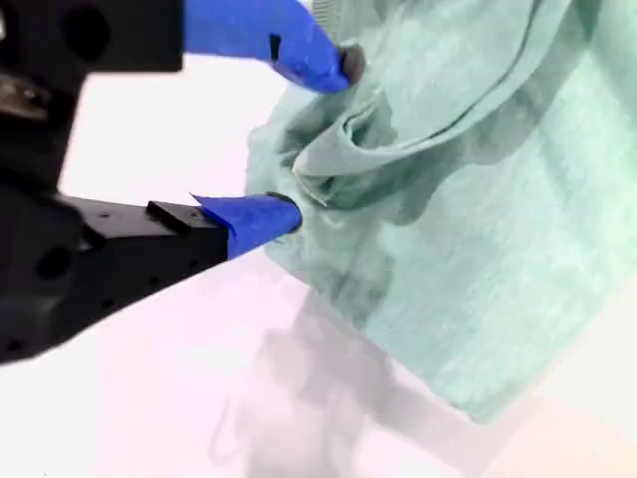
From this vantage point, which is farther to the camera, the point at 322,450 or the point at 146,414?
the point at 146,414

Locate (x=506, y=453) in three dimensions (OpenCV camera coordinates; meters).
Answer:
(0.048, 0.071, 0.127)

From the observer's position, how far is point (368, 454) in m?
0.15

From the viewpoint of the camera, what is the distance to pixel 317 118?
0.493ft

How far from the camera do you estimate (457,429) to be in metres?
0.14

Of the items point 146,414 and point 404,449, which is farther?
point 146,414

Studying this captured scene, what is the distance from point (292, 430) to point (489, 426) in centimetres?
8.3

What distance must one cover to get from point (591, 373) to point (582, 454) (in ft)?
0.08

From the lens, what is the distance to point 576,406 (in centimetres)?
11.6

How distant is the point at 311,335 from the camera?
0.565 ft

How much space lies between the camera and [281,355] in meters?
0.18

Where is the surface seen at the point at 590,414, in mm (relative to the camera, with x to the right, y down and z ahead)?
(65, 53, 114)

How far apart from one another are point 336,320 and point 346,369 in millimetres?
20

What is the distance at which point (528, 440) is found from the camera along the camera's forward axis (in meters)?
0.12

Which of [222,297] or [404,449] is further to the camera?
[222,297]

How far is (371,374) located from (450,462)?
37mm

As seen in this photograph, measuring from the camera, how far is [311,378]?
0.563 ft

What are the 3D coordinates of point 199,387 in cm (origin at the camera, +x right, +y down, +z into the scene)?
(-6.9, 8.5, 21.3)

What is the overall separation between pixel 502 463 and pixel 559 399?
1.12 inches

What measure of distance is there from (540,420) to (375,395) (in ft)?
0.18

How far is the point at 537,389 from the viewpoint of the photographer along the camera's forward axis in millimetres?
122
